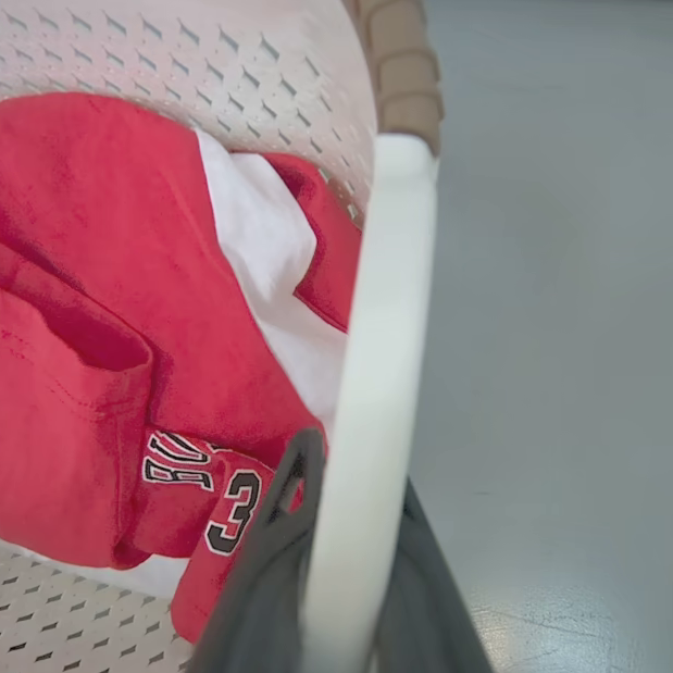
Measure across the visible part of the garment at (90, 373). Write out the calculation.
True size ≈ 15.5 cm
Endpoints: (32, 549), (173, 123)
Apparent size = √((173 − 32)² + (549 − 123)²) = 449 px
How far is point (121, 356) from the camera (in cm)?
16.6
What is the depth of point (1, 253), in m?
0.18
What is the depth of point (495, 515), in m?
0.22
